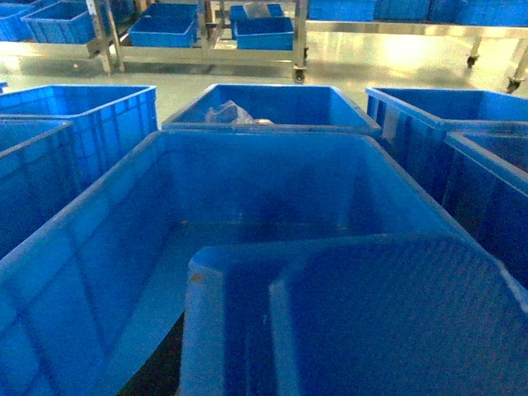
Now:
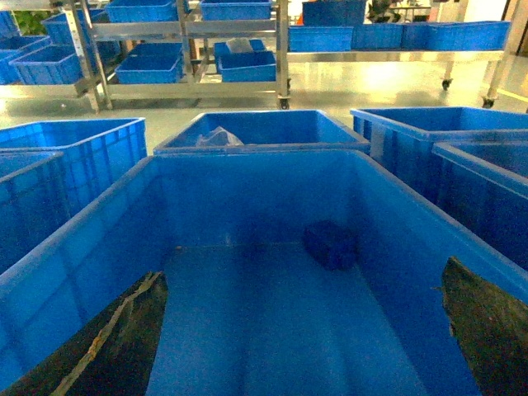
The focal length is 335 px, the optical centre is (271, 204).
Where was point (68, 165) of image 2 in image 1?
[77, 134]
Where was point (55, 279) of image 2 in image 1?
[62, 256]
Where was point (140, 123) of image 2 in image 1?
[151, 92]
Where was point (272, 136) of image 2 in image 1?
[284, 112]
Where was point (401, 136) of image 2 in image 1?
[414, 122]
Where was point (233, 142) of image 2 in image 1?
[243, 117]
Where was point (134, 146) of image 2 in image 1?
[145, 116]
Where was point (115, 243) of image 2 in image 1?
[120, 220]
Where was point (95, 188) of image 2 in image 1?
[104, 157]
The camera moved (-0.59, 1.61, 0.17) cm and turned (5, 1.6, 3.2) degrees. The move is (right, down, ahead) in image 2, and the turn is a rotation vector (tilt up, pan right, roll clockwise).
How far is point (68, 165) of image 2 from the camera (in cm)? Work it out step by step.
Match in image 1: (77, 134)
Lens distortion: small
Without the rotation = (77, 134) rotated by (-5, -1.6, -3.2) degrees = (64, 174)
Disparity in y = 174 - 165 = 9 px, too small to triangulate
Estimated depth ≈ 58.8 cm
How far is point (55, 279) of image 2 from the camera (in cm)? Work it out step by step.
Match in image 1: (62, 256)
Lens distortion: small
Without the rotation = (62, 256) rotated by (-5, -1.6, -3.2) degrees = (49, 300)
Disparity in y = 300 - 279 = 21 px
Pixels from centre = 300 - 204 = 96 px
Depth = (focal length × move down - pixels from centre × move ahead) / disparity = (335 × 1.61 - 96 × 0.17) / 21 = (539.35 - 16.32) / 21 = 523.03 / 21 = 24.9 cm
